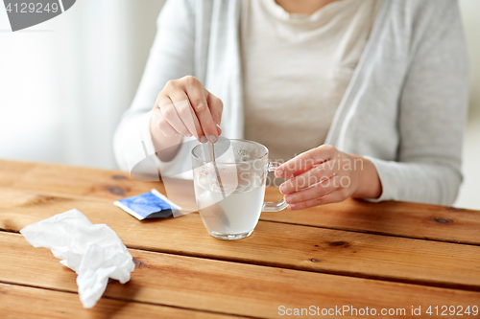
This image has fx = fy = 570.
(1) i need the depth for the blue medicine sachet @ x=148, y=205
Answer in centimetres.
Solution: About 70.4 cm.
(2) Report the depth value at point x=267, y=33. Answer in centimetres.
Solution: Roughly 94.8 cm from the viewpoint.
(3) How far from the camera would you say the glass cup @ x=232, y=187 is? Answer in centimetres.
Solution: 60.9 cm.
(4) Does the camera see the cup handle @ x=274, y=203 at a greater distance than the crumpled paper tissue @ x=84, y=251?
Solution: yes
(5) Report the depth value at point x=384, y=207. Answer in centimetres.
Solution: Point x=384, y=207 sits about 73.5 cm away.
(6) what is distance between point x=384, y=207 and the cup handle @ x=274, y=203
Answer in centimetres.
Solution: About 16.6 cm.
